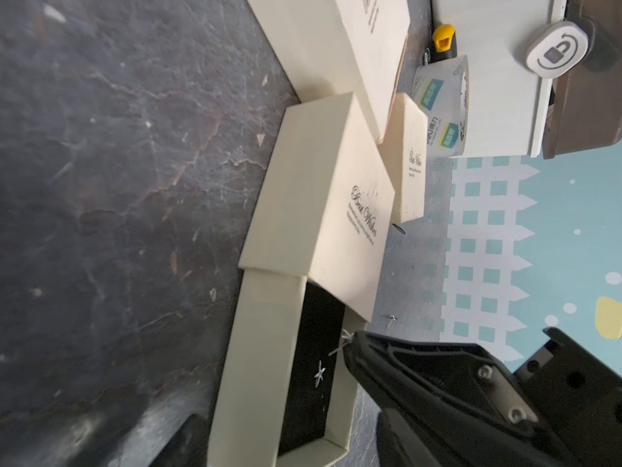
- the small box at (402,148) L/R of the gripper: right
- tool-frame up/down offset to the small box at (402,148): 5.8 centimetres up
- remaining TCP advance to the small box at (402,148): 14.6 centimetres
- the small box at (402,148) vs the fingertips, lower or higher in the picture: higher
